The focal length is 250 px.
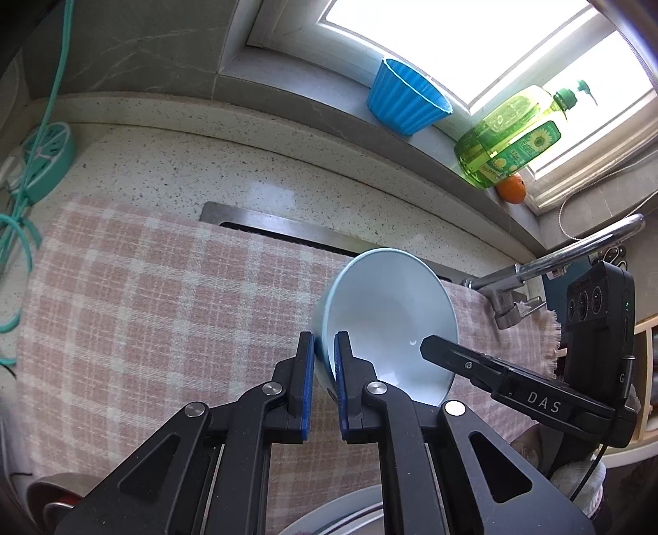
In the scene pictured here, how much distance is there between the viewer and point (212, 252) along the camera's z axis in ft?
0.583

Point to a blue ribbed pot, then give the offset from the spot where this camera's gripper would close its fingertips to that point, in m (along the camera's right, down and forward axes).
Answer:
[405,99], offset (0.085, -0.217, 0.079)

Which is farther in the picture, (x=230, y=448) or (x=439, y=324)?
(x=439, y=324)

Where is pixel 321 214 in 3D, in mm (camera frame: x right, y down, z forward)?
(-4, -64, 269)

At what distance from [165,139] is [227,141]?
75 mm

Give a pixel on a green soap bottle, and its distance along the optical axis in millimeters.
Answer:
[510, 136], 229 millimeters

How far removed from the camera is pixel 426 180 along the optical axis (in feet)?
1.017

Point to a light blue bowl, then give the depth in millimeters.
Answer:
[391,305], 156 millimeters

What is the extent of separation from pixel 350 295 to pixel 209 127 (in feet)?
0.779

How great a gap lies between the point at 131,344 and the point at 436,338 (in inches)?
7.95

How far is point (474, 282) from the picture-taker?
32.7cm

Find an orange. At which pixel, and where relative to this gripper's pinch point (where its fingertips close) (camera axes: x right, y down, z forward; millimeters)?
(512, 189), offset (324, -179, 200)

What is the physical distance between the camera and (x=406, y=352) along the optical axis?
15.7 centimetres

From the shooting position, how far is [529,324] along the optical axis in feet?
1.237

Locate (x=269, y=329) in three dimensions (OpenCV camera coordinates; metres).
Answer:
(-0.040, 0.040, 0.178)

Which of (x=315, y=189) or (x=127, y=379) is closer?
(x=127, y=379)

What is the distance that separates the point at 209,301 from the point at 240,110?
197mm

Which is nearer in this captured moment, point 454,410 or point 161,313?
point 454,410

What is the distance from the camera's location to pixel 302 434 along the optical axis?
0.064 meters

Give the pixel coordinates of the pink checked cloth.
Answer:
(165, 288)

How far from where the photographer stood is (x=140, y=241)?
153 millimetres

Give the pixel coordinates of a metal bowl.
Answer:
[54, 494]

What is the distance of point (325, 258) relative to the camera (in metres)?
0.221
